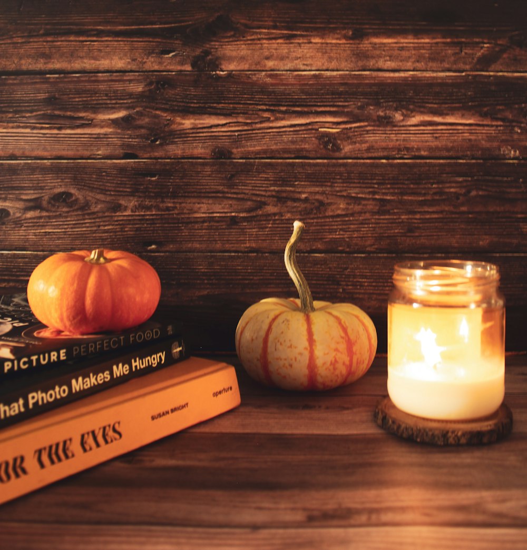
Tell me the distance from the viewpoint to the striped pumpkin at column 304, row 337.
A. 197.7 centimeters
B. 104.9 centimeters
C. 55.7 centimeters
C
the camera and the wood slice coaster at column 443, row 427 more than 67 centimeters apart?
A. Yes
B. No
B
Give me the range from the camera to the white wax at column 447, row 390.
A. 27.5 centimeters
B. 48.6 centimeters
B
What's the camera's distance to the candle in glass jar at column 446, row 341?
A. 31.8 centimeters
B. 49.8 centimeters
B
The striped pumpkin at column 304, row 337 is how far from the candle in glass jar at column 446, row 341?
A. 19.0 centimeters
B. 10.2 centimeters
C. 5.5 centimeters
B
